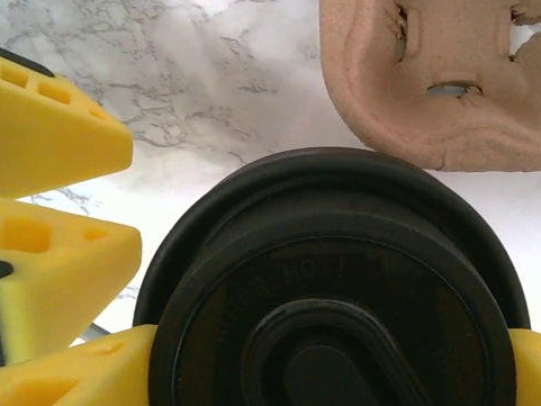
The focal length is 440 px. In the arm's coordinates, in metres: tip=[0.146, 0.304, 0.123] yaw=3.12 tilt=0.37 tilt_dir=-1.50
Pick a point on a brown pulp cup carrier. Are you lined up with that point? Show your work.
Brown pulp cup carrier: at (405, 28)
Going straight down, the gripper lands at: (332, 352)
Error right in the picture ≈ 0.026 m
Error up in the picture ≈ 0.093 m
Picture right, in the arm's axes = (cos(yaw), sin(yaw)) = (cos(3.12), sin(3.12)) = (-1.000, 0.022)
Picture up, in the arm's axes = (-sin(yaw), cos(yaw)) = (-0.022, -1.000)
Move = error right * picture right + error up * picture up = 0.026 * (-1.000, 0.022) + 0.093 * (-0.022, -1.000) = (-0.028, -0.092) m
New position = tip + move = (0.146, 0.304) + (-0.028, -0.092) = (0.118, 0.212) m
Distance to move = sqrt((-0.028)^2 + (-0.092)^2) = 0.096 m
Lined up (within 0.02 m)? 0.096 >= 0.02, so no
